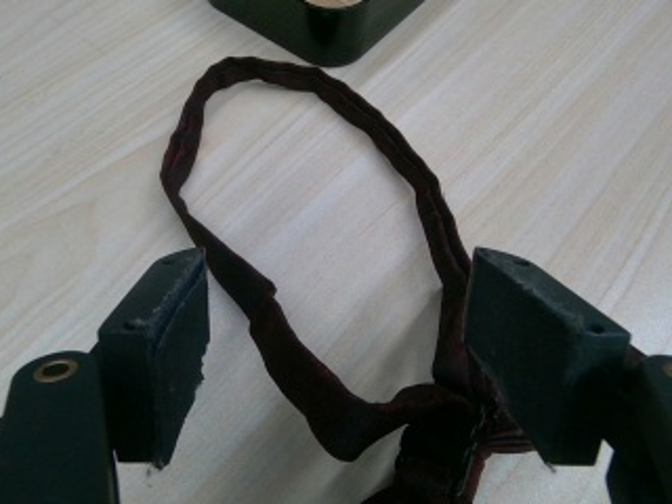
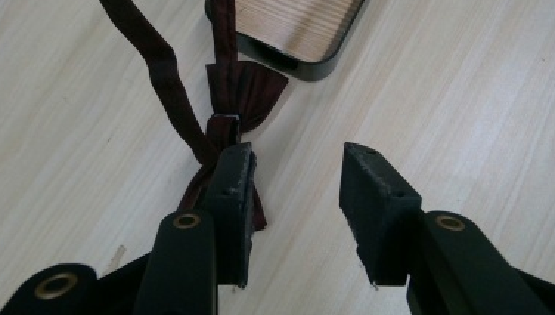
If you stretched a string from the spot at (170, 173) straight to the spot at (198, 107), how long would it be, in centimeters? About 5 centimeters, straight-line.
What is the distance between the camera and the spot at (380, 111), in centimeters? Around 22 centimeters.
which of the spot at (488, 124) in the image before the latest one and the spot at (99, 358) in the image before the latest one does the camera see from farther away My answer is the spot at (488, 124) in the image before the latest one.
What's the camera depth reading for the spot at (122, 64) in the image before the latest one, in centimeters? The camera is 21 centimeters from the spot at (122, 64) in the image before the latest one.
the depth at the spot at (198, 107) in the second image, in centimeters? Estimated at 23 centimeters.
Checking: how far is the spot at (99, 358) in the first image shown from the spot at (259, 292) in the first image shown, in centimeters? It comes to 9 centimeters.
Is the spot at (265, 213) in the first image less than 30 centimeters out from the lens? yes
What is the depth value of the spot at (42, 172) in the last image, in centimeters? About 23 centimeters from the camera.
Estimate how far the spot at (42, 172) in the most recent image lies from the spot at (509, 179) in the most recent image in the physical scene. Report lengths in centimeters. Around 33 centimeters, point to point.
